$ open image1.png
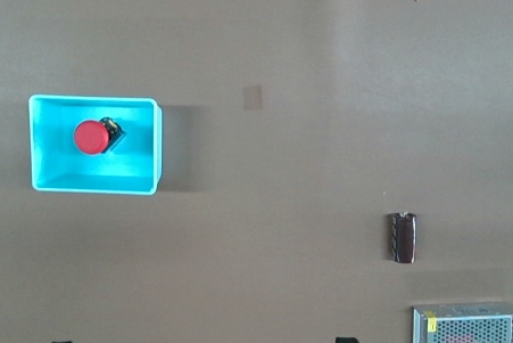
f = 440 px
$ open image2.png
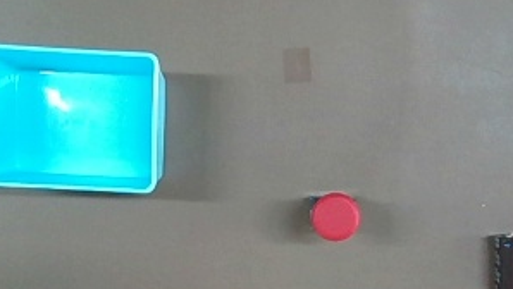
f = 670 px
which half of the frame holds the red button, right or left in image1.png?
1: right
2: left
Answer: 2
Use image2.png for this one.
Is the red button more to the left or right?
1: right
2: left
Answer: 1
